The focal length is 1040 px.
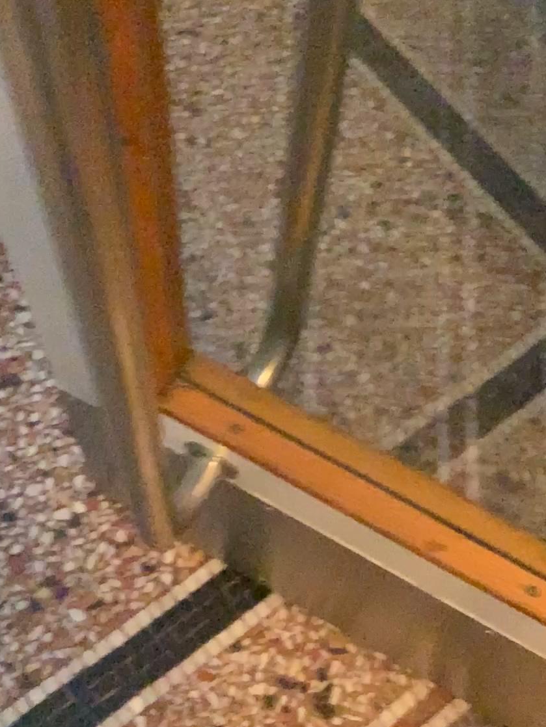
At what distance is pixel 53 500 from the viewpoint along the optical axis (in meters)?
1.19

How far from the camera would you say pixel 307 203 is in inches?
27.4

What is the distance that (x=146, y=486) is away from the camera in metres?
0.60

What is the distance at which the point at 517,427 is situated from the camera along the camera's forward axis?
1252mm

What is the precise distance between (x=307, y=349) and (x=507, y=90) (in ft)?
1.66

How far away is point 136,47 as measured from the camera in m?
0.46

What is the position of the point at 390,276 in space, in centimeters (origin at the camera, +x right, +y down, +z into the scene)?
(15, -11, 133)

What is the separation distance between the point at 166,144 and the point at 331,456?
29cm

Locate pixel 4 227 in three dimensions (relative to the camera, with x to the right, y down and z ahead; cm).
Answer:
(-17, -9, 66)

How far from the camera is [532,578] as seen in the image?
74 cm

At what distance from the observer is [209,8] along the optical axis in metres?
1.50

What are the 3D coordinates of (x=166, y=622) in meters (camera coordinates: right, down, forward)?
(-0.11, 0.28, 1.14)

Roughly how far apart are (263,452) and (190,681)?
1.44 feet

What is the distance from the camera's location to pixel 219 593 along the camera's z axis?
3.80 feet

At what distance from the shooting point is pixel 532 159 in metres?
1.41

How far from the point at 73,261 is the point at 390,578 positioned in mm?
466
